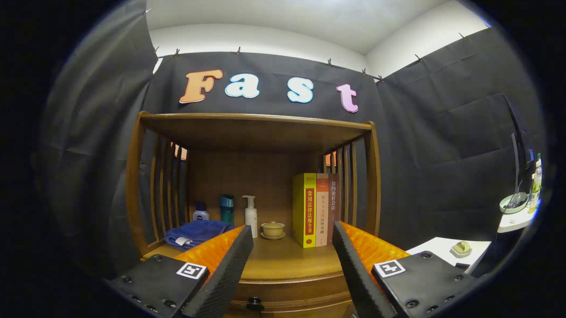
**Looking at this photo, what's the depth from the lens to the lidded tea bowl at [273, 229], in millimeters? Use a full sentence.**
In this image, the depth of the lidded tea bowl at [273, 229] is roughly 595 millimeters.

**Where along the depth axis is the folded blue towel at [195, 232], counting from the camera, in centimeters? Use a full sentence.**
The depth of the folded blue towel at [195, 232] is 45.1 centimeters.

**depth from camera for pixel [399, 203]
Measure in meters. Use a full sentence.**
In camera coordinates, pixel [399, 203] has a depth of 1.068 meters.

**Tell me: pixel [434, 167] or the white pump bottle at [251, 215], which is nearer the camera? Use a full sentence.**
Weighing pixel [434, 167] against the white pump bottle at [251, 215] for camera distance, the nearer is the white pump bottle at [251, 215].

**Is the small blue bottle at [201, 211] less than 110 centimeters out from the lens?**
Yes

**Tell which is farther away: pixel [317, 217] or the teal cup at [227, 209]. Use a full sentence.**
Between pixel [317, 217] and the teal cup at [227, 209], the one lying at greater depth is the teal cup at [227, 209].

